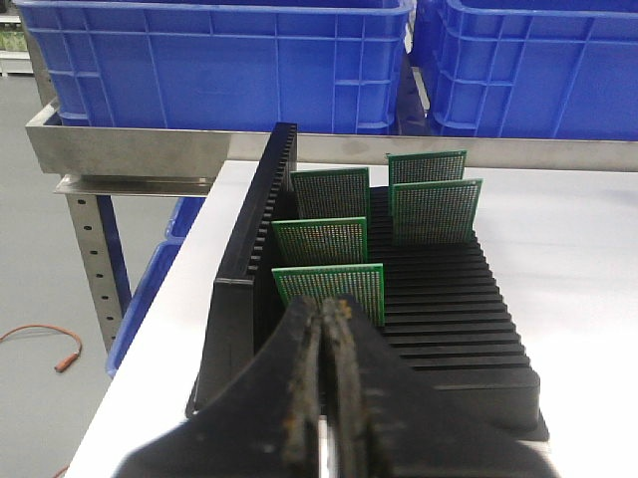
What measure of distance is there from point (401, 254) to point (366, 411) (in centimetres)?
31.8

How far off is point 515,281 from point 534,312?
38mm

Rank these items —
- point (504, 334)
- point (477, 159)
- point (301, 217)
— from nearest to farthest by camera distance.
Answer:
point (504, 334), point (301, 217), point (477, 159)

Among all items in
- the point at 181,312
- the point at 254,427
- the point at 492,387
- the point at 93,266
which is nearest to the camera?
the point at 254,427

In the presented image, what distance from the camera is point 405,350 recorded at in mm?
295

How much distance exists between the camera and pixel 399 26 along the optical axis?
1.667ft

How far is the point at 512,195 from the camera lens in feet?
1.763

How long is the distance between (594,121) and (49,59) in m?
0.612

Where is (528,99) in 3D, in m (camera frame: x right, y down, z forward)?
(0.233, -0.134, 0.553)

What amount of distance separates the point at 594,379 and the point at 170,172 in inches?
19.49

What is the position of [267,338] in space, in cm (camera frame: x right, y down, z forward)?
(-3.0, 6.9, 28.4)

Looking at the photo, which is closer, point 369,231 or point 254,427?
point 254,427

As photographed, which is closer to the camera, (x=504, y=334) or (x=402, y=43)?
(x=504, y=334)

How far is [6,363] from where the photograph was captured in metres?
1.216

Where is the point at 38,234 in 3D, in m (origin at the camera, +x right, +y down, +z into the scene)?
(-0.968, 0.055, 1.707)

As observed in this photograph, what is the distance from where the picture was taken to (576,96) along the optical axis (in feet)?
1.800

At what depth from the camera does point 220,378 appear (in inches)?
10.60

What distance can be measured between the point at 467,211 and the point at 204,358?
0.692ft

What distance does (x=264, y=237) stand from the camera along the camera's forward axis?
0.288 m

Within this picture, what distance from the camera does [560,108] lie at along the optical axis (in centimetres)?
55.7

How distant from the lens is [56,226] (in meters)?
1.751

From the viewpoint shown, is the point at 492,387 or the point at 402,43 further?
the point at 402,43

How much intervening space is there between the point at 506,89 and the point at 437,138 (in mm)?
90
